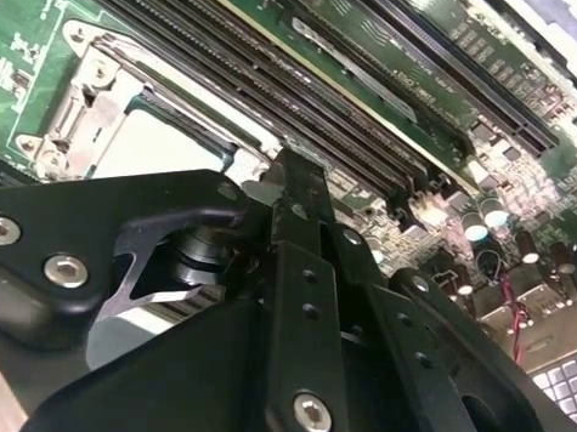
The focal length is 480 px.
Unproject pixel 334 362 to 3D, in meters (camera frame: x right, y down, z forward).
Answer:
(0.007, 0.022, 0.075)

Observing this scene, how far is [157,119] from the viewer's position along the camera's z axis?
0.167 m

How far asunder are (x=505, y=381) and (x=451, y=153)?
0.084 meters

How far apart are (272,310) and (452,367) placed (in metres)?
0.046

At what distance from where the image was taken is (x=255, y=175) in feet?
0.599

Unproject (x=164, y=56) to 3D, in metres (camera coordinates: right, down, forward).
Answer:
(-0.043, -0.055, 0.161)

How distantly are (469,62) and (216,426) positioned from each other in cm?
13.0

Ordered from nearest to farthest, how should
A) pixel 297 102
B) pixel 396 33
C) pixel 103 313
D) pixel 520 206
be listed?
pixel 103 313
pixel 396 33
pixel 297 102
pixel 520 206

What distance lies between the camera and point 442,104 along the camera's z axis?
0.167m

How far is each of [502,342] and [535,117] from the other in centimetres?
10.5

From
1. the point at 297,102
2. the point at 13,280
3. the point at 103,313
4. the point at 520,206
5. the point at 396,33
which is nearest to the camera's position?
the point at 13,280

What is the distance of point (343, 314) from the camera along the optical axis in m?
0.106

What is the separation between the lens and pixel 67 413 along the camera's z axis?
0.182ft

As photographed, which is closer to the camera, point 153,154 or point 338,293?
point 338,293

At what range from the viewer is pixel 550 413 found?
0.299ft

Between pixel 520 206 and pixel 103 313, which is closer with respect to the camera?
pixel 103 313

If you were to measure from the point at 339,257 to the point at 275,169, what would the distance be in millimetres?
45

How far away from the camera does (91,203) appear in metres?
0.084

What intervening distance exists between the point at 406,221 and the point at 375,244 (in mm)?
30

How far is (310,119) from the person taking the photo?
0.570 ft

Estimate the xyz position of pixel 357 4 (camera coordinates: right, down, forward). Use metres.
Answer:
(0.020, -0.061, 0.138)

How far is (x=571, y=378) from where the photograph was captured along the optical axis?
0.187 metres
